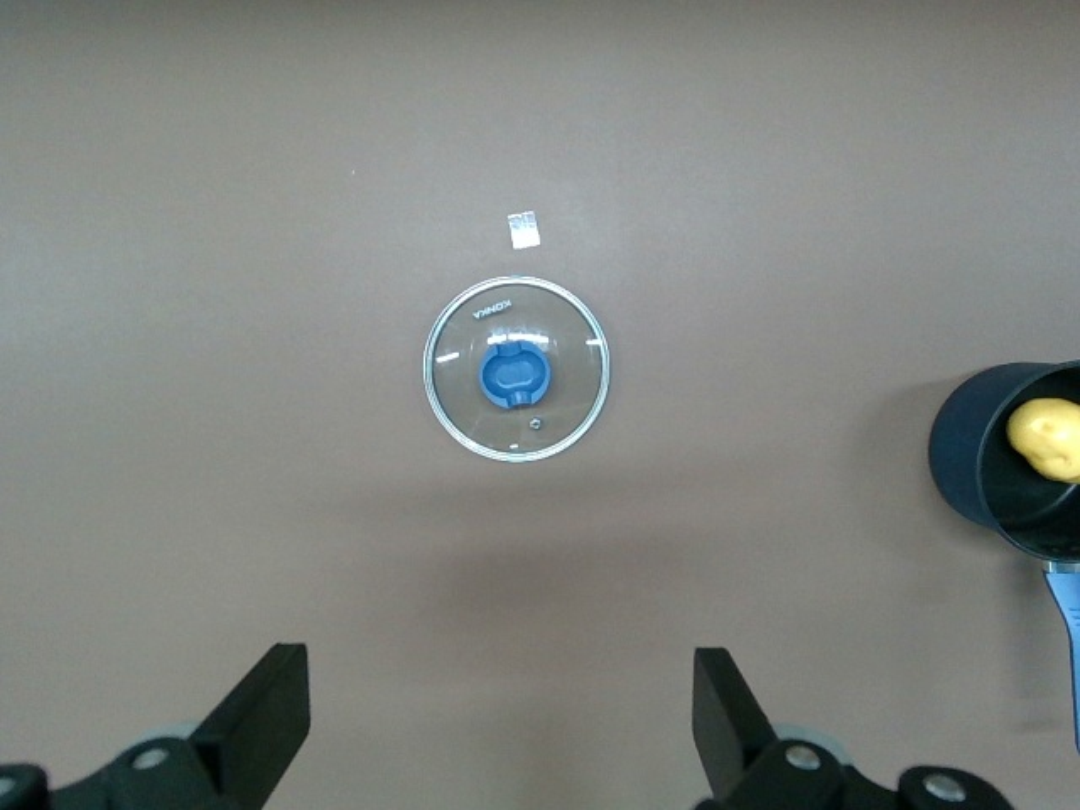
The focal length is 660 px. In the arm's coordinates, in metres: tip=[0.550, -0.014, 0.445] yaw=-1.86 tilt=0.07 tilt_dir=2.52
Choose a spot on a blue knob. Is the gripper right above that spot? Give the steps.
Blue knob: pixel (515, 370)
Spot straight below the gripper: (545, 406)
Error right in the image ≈ -0.025 m
Error up in the image ≈ 0.038 m
Image right, in the arm's axes = (cos(yaw), sin(yaw)) = (cos(-1.86), sin(-1.86)) = (-0.285, -0.958)
Image up, in the arm's axes = (-sin(yaw), cos(yaw)) = (0.958, -0.285)
Move = error right · image right + error up · image up = -0.025 · (-0.285, -0.958) + 0.038 · (0.958, -0.285) = (0.044, 0.013) m
Goal = tip + move = (0.550, -0.014) + (0.044, 0.013) = (0.594, -0.001) m
Length of the move = √(0.044² + 0.013²) = 0.046 m
Lined up (within 0.02 m)? 0.046 ≥ 0.02, so no
